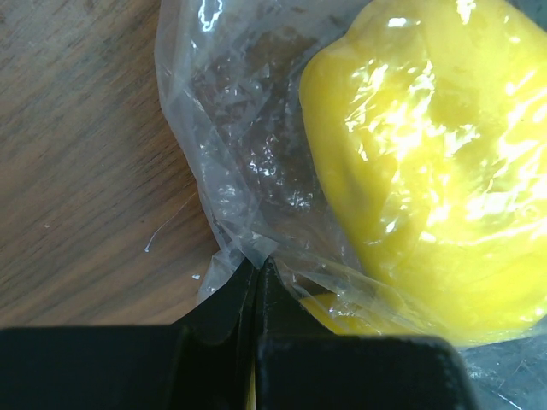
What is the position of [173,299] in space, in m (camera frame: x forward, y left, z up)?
(0.156, 0.050, -0.043)

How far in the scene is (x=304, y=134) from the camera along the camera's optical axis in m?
0.12

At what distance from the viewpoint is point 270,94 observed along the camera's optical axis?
0.11 metres

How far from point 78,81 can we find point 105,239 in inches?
2.36

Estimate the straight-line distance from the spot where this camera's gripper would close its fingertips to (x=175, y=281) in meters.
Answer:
0.04

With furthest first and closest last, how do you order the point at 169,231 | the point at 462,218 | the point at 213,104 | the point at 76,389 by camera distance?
the point at 169,231 → the point at 213,104 → the point at 462,218 → the point at 76,389

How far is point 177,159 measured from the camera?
115mm

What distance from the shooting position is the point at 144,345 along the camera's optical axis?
3.2cm

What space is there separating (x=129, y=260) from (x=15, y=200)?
45 mm

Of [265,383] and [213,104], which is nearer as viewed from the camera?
[265,383]

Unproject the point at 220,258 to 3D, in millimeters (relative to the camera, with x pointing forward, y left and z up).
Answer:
(145, 25, -22)

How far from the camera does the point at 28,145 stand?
10.3cm

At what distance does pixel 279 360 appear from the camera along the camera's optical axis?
31mm

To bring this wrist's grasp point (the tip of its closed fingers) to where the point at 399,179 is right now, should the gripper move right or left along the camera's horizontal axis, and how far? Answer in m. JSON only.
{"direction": "right", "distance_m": 0.038}

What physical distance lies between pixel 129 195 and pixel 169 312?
2.69 inches

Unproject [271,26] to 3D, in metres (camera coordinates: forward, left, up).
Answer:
(0.099, 0.002, 0.054)

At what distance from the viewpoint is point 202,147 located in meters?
0.12

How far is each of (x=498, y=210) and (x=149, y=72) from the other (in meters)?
0.10

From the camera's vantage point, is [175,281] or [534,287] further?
[175,281]

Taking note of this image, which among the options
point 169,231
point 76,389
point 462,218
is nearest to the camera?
point 76,389

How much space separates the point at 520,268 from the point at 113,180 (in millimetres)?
128

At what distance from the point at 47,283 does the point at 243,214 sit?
86 millimetres

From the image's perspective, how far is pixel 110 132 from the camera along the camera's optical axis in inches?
4.16

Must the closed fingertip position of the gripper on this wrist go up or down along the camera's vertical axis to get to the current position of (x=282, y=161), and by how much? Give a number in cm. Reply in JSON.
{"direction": "up", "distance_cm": 4.2}

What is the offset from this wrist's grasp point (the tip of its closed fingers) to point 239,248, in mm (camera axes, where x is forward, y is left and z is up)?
(-10, 8, 8)

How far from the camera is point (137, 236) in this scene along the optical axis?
131 mm

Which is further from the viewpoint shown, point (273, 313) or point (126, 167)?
point (126, 167)
